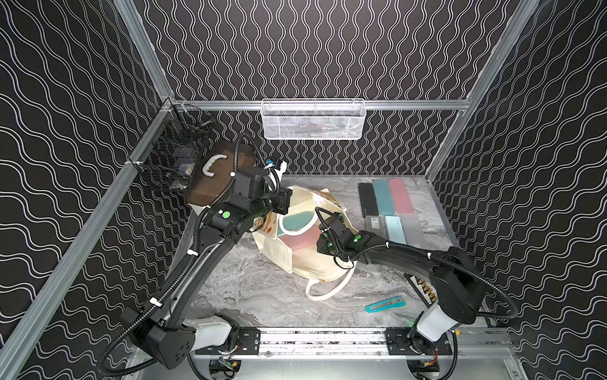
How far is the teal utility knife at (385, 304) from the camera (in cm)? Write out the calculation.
Opposite edges: (365, 308), (405, 300)
Physical size ≈ 14.8 cm
Size in pixels = sqrt((405 - 365)^2 + (308 - 300)^2) = 41 px
Focal length ≈ 240 px
Distance = focal length * physical size / size in pixels = 240 * 14.8 / 41 = 86.6 cm
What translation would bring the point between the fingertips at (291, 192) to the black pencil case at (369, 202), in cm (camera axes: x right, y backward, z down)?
34.5, -40.1, 3.5
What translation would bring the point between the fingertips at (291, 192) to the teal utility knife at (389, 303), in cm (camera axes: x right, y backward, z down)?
34.1, -11.6, 38.7
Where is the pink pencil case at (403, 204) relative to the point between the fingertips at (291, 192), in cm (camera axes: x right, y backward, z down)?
50.8, -40.2, 4.1
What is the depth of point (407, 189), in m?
1.17
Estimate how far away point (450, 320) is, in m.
0.53
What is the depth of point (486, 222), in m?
0.86
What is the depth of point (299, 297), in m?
0.85
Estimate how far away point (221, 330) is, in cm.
61.6
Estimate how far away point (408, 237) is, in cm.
99.2
